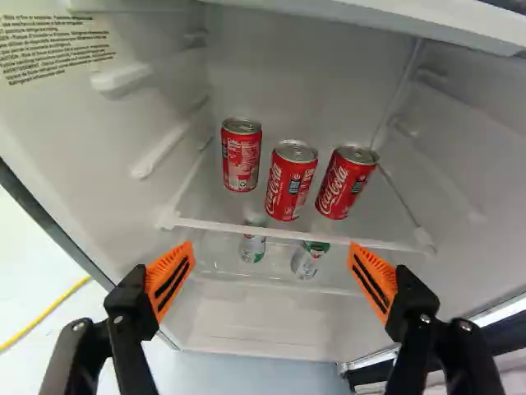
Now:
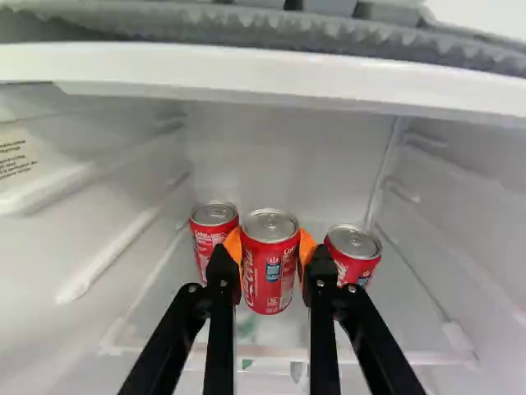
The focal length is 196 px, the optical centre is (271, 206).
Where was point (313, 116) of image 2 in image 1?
[333, 42]
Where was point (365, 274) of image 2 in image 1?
[361, 178]
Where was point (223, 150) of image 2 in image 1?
[242, 74]
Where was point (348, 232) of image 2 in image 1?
[352, 148]
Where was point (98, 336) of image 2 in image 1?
[155, 213]
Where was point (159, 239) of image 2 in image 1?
[189, 153]
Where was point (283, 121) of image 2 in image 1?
[303, 46]
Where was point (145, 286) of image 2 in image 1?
[181, 188]
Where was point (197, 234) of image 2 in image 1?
[229, 141]
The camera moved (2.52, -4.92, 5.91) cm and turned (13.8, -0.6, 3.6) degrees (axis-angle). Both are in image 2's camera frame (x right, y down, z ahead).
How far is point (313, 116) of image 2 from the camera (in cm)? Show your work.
In image 1: (333, 42)
Lens distortion: small
Corrected for the turn = (333, 42) rotated by (-13.8, 0.6, -3.6) degrees = (318, 107)
Shift in y = 107 - 116 = -9 px, too small to triangulate
Depth: about 33.7 cm
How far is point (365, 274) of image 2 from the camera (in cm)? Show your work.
In image 1: (361, 178)
Lens distortion: small
Corrected for the turn = (361, 178) rotated by (-13.8, 0.6, -3.6) degrees = (362, 220)
Shift in y = 220 - 274 = -54 px
Pixels from centre = 220 - 206 = 14 px
Depth = (focal length * move down - pixels from centre * move ahead) / shift = (196 * (-4.92) - 14 * 5.91) / (-54) = (-964.32 - 82.74) / (-54) = -1047.06 / (-54) = 19.4 cm
